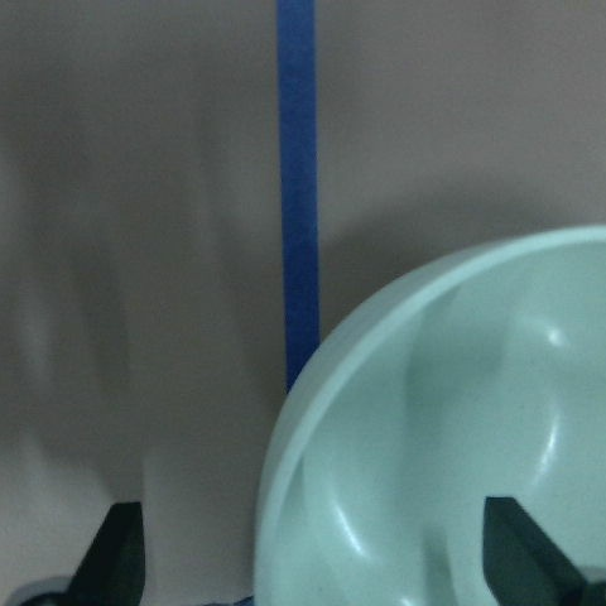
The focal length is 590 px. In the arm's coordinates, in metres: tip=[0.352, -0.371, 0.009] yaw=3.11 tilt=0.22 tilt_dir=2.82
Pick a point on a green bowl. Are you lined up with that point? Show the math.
Green bowl: pixel (501, 371)
Spot straight below the gripper: (310, 515)
Error right in the image: about 0.059 m
Error up in the image: about 0.035 m
Image right, in the arm's axes = (cos(yaw), sin(yaw)) = (cos(3.11), sin(3.11)) = (-1.000, 0.032)
Image up, in the arm's axes = (-sin(yaw), cos(yaw)) = (-0.032, -1.000)
Move = error right * image right + error up * image up = 0.059 * (-1.000, 0.032) + 0.035 * (-0.032, -1.000) = (-0.060, -0.033) m
Target = tip + move = (0.352, -0.371) + (-0.060, -0.033) = (0.292, -0.404) m
Length of the move = sqrt((-0.060)^2 + (-0.033)^2) = 0.068 m
Lined up (within 0.02 m)? 0.068 >= 0.02, so no
